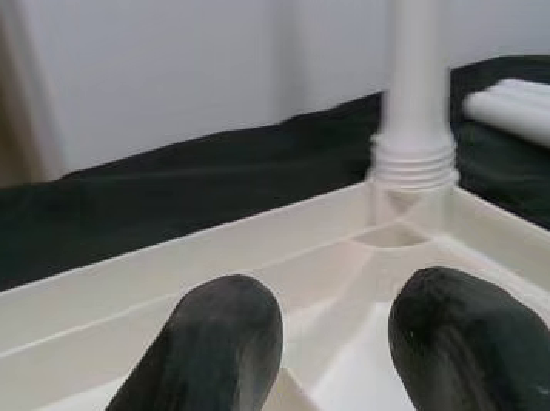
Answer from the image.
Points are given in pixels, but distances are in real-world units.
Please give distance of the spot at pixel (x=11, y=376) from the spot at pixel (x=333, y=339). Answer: 13.6 cm
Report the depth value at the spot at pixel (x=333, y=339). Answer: 27.8 cm
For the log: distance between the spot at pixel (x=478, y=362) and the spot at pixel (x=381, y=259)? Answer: 25.3 cm
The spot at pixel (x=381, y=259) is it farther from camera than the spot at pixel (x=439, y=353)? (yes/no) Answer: Yes
